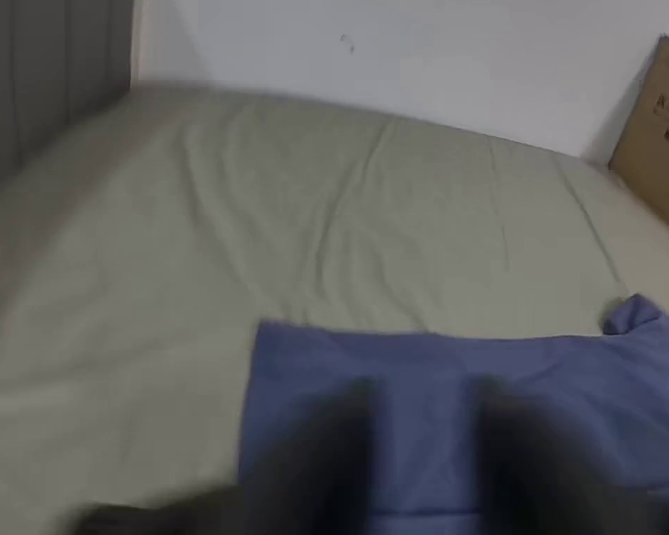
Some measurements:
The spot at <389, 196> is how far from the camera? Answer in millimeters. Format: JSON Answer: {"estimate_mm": 677}
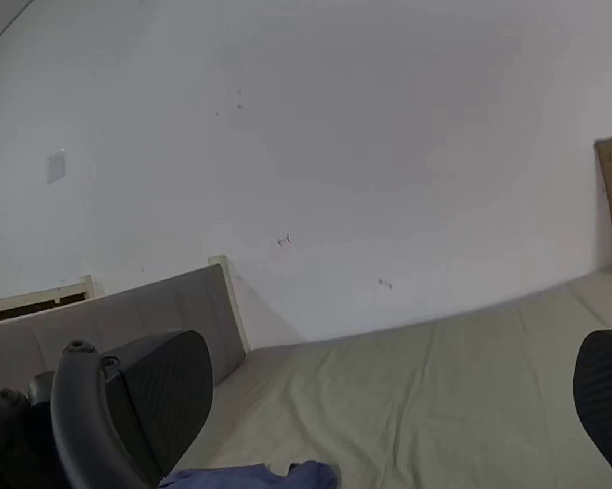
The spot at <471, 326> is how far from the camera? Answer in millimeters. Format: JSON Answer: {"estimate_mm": 921}
